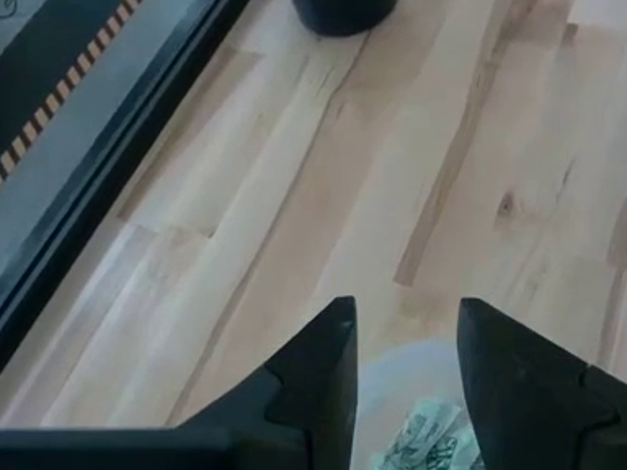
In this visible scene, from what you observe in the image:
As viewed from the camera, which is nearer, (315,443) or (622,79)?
(315,443)

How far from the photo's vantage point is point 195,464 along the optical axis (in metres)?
0.036

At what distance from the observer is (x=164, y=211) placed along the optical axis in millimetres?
395

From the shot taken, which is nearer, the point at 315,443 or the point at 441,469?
the point at 315,443

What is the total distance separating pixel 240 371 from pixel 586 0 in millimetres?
346

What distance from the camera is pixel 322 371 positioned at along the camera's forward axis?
0.239ft

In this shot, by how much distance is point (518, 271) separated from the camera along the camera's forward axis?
0.288 metres

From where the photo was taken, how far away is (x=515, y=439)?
0.074 meters

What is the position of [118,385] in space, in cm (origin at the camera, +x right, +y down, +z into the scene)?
(-12.0, 9.4, 34.0)

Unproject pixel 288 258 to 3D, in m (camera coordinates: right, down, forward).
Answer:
(-0.015, 0.015, 0.342)

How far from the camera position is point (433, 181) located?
33.3 cm

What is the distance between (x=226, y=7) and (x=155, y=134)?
12.8 cm

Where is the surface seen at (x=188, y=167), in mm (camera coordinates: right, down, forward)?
(-93, -51, 407)

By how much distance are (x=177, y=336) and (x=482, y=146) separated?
230 millimetres

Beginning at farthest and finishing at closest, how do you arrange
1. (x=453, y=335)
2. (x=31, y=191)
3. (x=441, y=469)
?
1. (x=31, y=191)
2. (x=453, y=335)
3. (x=441, y=469)

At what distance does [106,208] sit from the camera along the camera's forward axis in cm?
41.1

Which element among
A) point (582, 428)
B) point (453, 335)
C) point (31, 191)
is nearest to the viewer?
point (582, 428)

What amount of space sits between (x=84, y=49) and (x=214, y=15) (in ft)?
5.966

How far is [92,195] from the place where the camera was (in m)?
0.400

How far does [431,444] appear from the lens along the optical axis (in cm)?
24.9

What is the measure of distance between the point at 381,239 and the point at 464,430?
0.123 metres

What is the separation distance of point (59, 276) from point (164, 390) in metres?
0.129

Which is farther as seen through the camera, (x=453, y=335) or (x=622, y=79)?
(x=622, y=79)
